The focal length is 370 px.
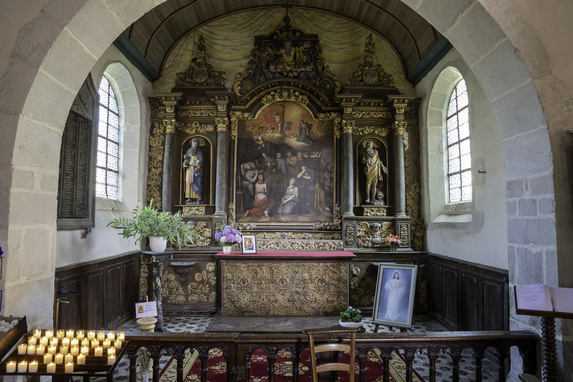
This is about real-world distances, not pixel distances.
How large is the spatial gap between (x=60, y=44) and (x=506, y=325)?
5.54 metres

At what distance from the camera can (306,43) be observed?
8094 millimetres

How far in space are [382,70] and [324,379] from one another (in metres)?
6.70

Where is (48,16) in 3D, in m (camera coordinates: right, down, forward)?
(-1.72, -1.27, 2.65)

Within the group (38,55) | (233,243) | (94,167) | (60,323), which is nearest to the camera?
(38,55)

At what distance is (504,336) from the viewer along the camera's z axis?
8.89 ft

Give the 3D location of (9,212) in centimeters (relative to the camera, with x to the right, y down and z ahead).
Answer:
(-191, 15, 253)

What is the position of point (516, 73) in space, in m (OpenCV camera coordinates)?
(1.82, -0.93, 2.90)

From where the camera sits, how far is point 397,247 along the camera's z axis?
7367 millimetres

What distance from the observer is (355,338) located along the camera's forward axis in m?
2.65

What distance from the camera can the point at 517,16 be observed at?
2805 millimetres

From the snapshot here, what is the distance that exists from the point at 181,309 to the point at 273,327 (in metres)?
2.48

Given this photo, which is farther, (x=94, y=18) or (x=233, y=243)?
(x=233, y=243)

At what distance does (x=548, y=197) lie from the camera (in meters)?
2.72

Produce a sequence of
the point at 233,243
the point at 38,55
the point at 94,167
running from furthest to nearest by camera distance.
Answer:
the point at 233,243
the point at 94,167
the point at 38,55

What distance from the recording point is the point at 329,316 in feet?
21.0

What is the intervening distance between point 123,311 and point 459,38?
6.49 m

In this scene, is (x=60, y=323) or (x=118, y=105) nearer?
(x=60, y=323)

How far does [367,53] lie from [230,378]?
721cm

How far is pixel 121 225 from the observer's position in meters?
6.38

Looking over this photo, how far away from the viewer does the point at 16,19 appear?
8.57 ft

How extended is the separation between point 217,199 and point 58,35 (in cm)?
514

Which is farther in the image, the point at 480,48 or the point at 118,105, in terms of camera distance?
the point at 118,105
